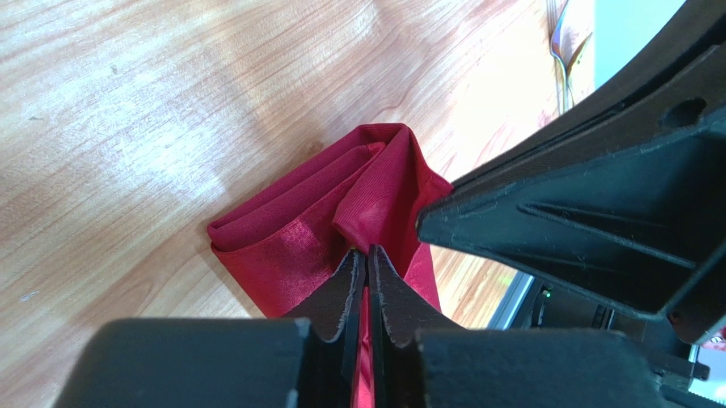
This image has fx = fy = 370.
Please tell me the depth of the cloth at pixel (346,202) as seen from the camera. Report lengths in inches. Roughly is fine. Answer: 5 inches
